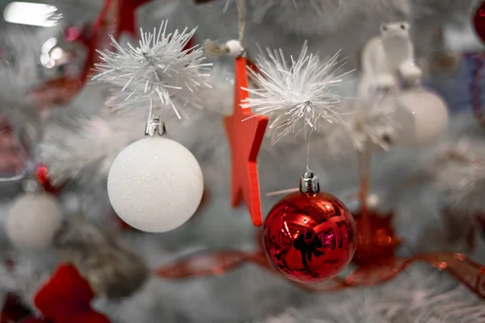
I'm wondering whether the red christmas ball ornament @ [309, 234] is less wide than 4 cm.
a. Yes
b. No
b

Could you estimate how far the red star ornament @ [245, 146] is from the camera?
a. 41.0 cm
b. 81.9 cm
a

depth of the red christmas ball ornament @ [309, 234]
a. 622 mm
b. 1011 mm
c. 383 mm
c

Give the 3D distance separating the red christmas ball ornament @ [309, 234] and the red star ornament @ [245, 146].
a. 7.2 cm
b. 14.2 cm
a

